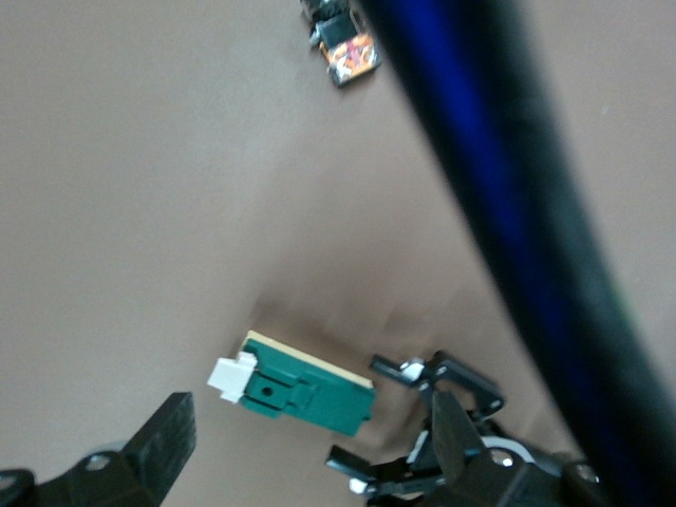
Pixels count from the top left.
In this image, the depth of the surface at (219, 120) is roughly 32 centimeters.
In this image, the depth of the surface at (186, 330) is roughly 35 centimeters.
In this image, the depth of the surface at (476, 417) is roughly 33 centimeters.
